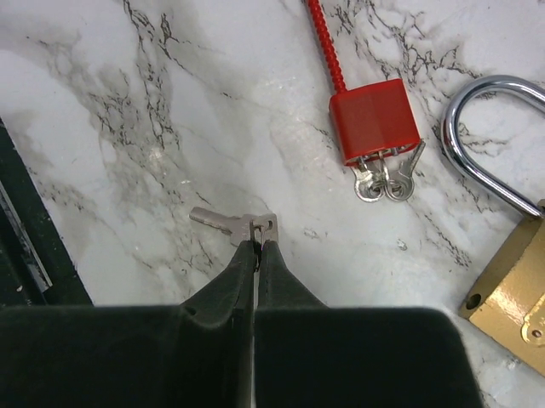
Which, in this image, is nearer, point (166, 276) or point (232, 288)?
point (232, 288)

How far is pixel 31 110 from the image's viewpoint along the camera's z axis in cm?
17.6

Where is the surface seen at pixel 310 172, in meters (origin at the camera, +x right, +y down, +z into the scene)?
(0.018, -0.016, 0.165)

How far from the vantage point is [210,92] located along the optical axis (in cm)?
17.0

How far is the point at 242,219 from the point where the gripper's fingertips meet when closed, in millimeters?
22

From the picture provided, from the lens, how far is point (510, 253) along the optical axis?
14.7 cm

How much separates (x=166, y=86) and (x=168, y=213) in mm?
66

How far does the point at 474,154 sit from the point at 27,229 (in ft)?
0.764

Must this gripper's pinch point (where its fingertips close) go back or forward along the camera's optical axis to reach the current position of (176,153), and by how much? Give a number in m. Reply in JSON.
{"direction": "forward", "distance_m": 0.021}

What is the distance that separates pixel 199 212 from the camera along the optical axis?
0.167 metres

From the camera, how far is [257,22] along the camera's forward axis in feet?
0.559

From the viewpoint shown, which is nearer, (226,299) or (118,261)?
(226,299)

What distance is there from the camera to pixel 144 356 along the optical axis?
0.102 ft

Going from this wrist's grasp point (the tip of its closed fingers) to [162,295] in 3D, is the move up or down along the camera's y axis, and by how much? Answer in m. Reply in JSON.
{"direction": "down", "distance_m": 0.025}

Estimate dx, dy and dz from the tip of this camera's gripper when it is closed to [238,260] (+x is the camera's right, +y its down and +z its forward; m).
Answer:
(-0.007, 0.000, -0.030)

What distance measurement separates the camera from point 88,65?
6.91 inches

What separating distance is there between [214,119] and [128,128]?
4.5cm

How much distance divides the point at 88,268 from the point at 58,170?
5.4 centimetres

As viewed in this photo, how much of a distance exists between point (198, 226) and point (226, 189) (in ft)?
0.077

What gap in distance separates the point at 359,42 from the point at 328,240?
10.0 centimetres

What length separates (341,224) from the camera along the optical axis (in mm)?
162

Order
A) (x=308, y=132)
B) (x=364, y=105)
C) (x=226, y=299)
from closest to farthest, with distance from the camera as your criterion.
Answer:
(x=226, y=299), (x=364, y=105), (x=308, y=132)

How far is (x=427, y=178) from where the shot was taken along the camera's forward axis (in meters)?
0.161

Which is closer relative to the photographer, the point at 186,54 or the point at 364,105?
the point at 364,105

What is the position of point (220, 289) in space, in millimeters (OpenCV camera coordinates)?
(-15, 23, 92)

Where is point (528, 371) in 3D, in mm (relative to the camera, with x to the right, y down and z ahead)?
(117, 77, 153)

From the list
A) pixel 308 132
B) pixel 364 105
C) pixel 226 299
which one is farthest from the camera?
pixel 308 132
